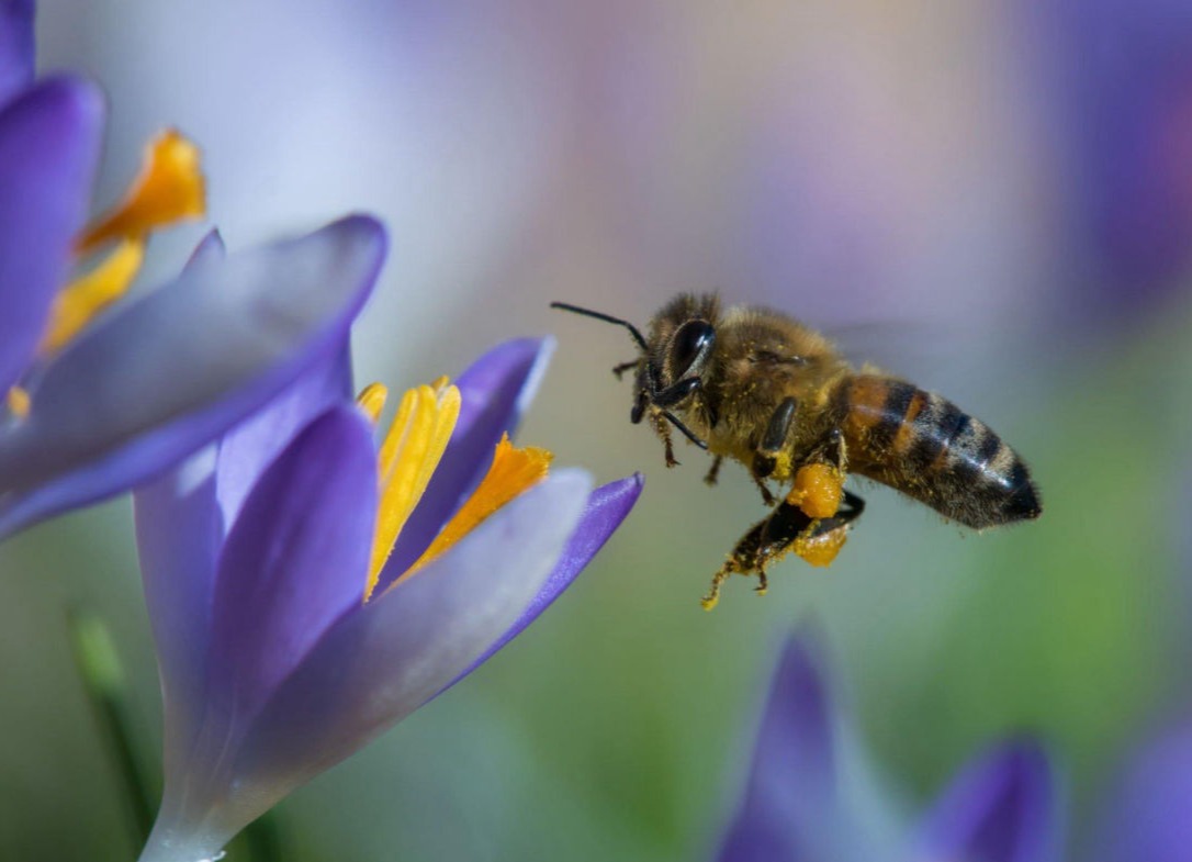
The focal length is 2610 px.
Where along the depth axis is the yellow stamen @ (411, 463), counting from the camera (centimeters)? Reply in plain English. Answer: The yellow stamen @ (411, 463) appears at a camera distance of 9.5 cm.
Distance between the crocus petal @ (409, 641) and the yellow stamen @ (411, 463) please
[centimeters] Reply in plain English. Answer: As the crow flies, the crocus petal @ (409, 641) to the yellow stamen @ (411, 463) is 1.1 cm.
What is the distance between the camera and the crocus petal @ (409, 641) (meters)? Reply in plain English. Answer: The crocus petal @ (409, 641) has a depth from the camera of 0.086 m.
